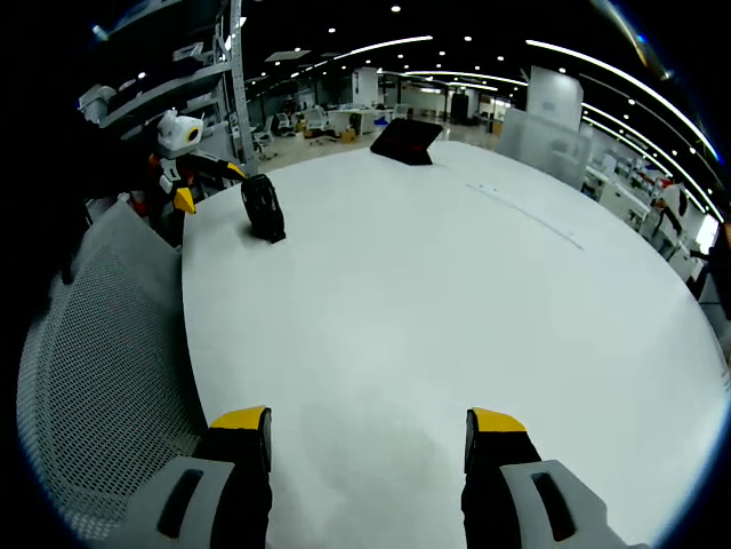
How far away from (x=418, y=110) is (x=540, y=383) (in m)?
6.032

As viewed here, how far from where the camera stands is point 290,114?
12.879ft

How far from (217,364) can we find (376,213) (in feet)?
0.968

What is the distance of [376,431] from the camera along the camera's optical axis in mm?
151

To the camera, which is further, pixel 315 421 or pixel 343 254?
pixel 343 254

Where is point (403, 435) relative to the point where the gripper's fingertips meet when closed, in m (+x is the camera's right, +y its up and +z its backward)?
(0.021, -0.040, -0.023)

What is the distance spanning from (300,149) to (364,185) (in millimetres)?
3779

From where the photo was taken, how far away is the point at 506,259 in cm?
28.2

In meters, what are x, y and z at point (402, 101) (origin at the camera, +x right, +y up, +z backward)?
(0.776, 4.302, -4.219)

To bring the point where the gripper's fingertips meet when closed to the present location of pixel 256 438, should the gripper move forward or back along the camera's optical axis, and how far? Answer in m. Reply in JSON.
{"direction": "back", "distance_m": 0.054}

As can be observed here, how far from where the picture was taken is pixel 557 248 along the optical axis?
30.4 cm

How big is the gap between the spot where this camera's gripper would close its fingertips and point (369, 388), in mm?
51

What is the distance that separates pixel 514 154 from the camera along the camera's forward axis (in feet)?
2.913

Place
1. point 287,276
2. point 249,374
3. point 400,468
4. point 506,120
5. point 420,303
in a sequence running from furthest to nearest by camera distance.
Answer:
point 506,120
point 287,276
point 420,303
point 249,374
point 400,468

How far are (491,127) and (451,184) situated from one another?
5600 mm

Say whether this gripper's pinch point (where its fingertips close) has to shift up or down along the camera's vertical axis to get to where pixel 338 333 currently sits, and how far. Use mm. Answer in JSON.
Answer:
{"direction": "up", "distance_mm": 24}

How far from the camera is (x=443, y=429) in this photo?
0.488ft

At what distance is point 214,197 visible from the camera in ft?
1.621

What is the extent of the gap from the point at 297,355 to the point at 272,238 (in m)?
0.192

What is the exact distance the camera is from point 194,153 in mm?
287

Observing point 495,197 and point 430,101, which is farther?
point 430,101

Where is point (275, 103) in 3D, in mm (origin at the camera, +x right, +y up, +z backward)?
(-2002, 4050, -3788)

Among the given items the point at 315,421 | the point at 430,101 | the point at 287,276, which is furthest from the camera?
the point at 430,101

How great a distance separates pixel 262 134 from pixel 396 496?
16.597ft

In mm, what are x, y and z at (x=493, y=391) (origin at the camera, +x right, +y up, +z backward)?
(102, -82, -165)

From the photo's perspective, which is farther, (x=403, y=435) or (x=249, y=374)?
(x=249, y=374)

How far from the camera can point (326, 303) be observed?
235 mm
